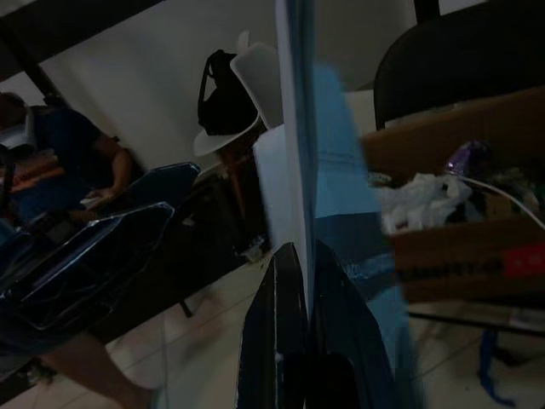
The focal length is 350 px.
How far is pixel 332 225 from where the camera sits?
0.124m

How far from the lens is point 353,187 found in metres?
0.143

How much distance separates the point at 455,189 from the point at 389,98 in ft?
1.026

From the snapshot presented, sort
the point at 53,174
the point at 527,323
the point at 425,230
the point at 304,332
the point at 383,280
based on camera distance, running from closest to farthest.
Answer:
1. the point at 304,332
2. the point at 383,280
3. the point at 425,230
4. the point at 527,323
5. the point at 53,174

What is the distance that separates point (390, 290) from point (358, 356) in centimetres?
7.4

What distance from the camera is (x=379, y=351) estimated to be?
0.068m

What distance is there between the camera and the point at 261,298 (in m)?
0.078

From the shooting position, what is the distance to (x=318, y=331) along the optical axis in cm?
7.0

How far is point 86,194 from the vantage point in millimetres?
1194

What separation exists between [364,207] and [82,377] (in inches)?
42.73

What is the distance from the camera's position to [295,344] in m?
0.065

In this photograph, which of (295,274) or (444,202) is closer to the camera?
(295,274)

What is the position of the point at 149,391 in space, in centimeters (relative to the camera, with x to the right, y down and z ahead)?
(-39.7, 63.0, 112.6)

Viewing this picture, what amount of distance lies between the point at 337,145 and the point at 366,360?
0.096m

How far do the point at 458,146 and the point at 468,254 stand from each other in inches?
11.11

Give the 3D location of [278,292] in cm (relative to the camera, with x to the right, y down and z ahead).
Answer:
(0.2, 2.1, 7.8)

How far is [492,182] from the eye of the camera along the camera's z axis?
0.529 meters

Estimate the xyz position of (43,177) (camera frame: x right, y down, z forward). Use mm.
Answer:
(-756, -70, 1147)

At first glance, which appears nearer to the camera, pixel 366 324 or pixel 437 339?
pixel 366 324

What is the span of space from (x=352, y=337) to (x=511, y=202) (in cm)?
49.8

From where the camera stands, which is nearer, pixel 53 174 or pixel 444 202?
pixel 444 202

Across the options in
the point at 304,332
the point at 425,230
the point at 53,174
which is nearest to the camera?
the point at 304,332

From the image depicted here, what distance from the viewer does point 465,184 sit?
0.533 metres
